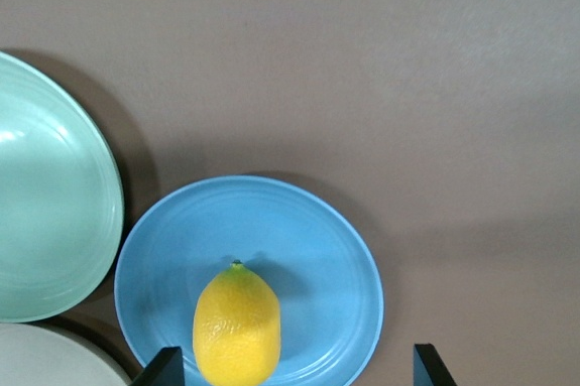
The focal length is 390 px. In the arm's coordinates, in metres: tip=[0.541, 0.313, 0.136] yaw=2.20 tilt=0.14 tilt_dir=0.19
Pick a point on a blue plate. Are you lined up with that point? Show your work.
Blue plate: pixel (333, 267)
Going straight down, the gripper lands at: (318, 247)
Gap right in the image ~ 0.011 m
Gap up in the image ~ -0.015 m
Image right, in the arm's axes = (cos(yaw), sin(yaw)) = (cos(2.20), sin(2.20)) = (-0.589, 0.808)
Image up, in the arm's axes = (-sin(yaw), cos(yaw)) = (-0.808, -0.589)
Move = gap right * image right + gap up * image up = 0.011 * (-0.589, 0.808) + (-0.015) * (-0.808, -0.589) = (0.006, 0.018) m
Goal = tip + move = (0.541, 0.313) + (0.006, 0.018) = (0.547, 0.331) m
Length of the move = sqrt(0.006**2 + 0.018**2) = 0.019 m
Lined up (within 0.02 m)? 0.019 < 0.02, so yes
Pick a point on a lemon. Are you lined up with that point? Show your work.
Lemon: pixel (237, 328)
Going straight down, the gripper lands at: (318, 247)
Gap right in the image ~ -0.050 m
Gap up in the image ~ -0.039 m
Image right, in the arm's axes = (cos(yaw), sin(yaw)) = (cos(2.20), sin(2.20)) = (-0.589, 0.808)
Image up, in the arm's axes = (-sin(yaw), cos(yaw)) = (-0.808, -0.589)
Move = gap right * image right + gap up * image up = -0.050 * (-0.589, 0.808) + (-0.039) * (-0.808, -0.589) = (0.061, -0.017) m
Goal = tip + move = (0.541, 0.313) + (0.061, -0.017) = (0.602, 0.296) m
Length of the move = sqrt(0.061**2 + (-0.017)**2) = 0.063 m
Lined up (within 0.02 m)? 0.063 >= 0.02, so no
